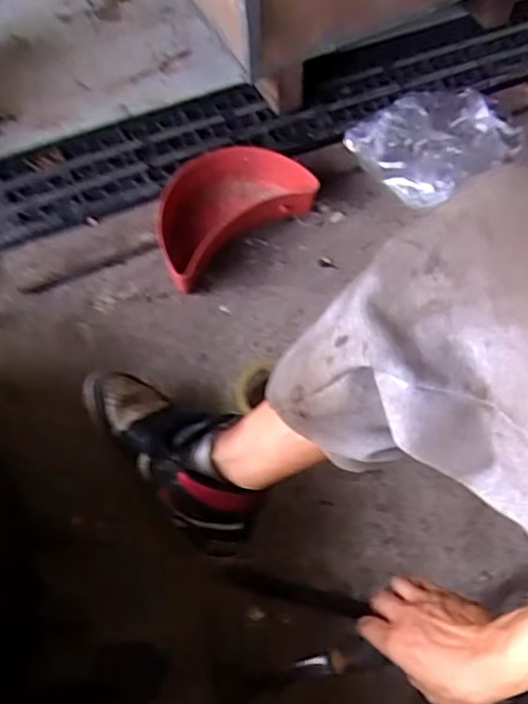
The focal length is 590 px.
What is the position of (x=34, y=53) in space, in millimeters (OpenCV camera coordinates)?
(-375, -488, 993)

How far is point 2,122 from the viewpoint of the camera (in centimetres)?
95.7

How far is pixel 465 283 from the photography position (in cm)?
41.0

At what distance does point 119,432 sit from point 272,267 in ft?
1.172

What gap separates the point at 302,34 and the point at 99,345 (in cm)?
51.6

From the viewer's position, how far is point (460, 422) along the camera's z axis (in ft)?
1.451

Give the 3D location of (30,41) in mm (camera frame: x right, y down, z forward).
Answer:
(-383, -507, 995)

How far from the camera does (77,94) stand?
3.171ft

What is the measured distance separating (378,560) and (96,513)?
0.340 m

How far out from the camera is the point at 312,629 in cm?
63.0

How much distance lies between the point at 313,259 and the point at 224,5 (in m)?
0.366

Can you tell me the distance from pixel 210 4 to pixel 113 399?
0.579 meters

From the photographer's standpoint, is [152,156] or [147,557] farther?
[152,156]

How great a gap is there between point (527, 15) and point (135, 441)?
968 millimetres

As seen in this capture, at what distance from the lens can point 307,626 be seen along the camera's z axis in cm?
63.1

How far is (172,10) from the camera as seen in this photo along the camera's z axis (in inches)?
40.52

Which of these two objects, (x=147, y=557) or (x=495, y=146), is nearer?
(x=147, y=557)

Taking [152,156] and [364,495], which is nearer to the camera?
[364,495]

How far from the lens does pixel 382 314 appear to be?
43.8 centimetres

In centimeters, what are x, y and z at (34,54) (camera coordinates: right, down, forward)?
(-37.5, -48.7, 99.4)

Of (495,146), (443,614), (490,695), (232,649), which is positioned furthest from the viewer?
(495,146)

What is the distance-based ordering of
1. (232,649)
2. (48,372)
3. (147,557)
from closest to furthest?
(232,649), (147,557), (48,372)

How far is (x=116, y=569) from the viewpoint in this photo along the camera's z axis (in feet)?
2.198
